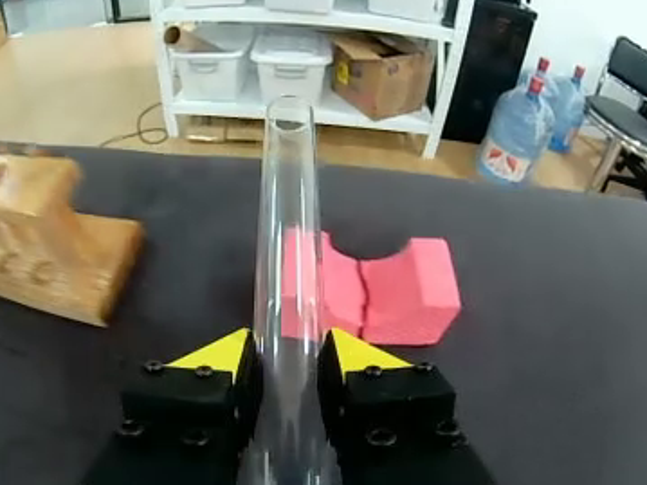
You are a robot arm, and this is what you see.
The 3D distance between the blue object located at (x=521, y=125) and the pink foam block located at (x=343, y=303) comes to 1410 millimeters.
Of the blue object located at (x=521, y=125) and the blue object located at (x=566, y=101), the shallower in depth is the blue object located at (x=521, y=125).
